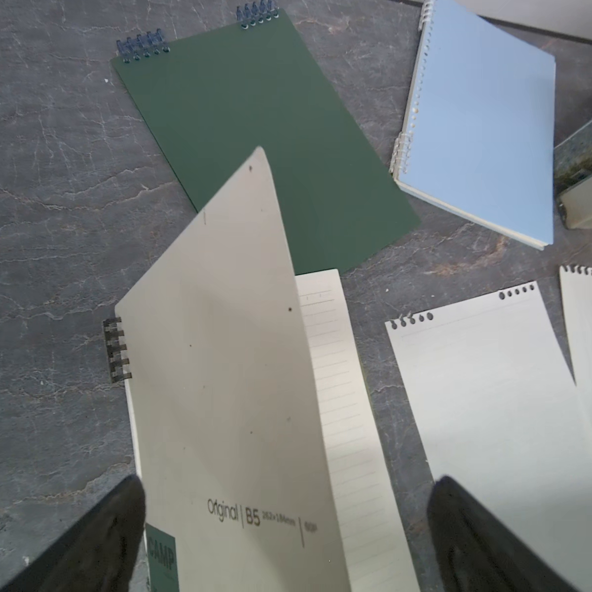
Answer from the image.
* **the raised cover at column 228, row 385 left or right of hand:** left
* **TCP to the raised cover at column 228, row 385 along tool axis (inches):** 1.6
